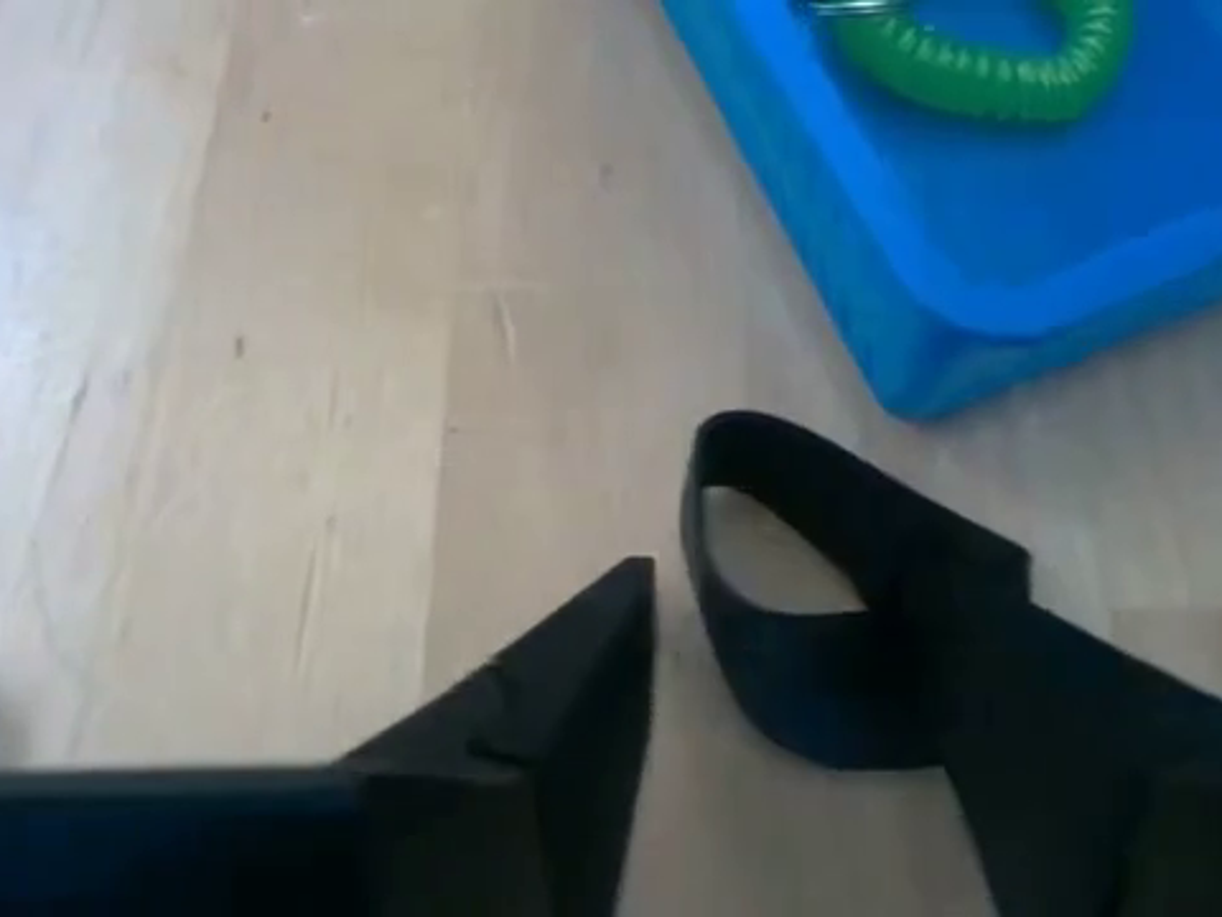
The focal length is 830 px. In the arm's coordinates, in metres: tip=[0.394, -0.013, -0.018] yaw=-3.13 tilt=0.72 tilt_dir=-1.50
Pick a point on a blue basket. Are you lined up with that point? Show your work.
Blue basket: pixel (1006, 243)
Where the gripper would land if lowered vertically: (797, 592)
Error right in the picture ≈ 0.032 m
Error up in the picture ≈ 0.050 m
Picture right, in the arm's axes = (cos(yaw), sin(yaw)) = (cos(-3.13), sin(-3.13)) = (-1.000, -0.012)
Picture up, in the arm's axes = (-sin(yaw), cos(yaw)) = (0.012, -1.000)
Move = error right · picture right + error up · picture up = 0.032 · (-1.000, -0.012) + 0.050 · (0.012, -1.000) = (-0.031, -0.050) m
New position = tip + move = (0.394, -0.013) + (-0.031, -0.050) = (0.363, -0.063) m
Length of the move = √((-0.031)² + (-0.050)²) = 0.059 m
Lined up (within 0.02 m)? 0.059 ≥ 0.02, so no
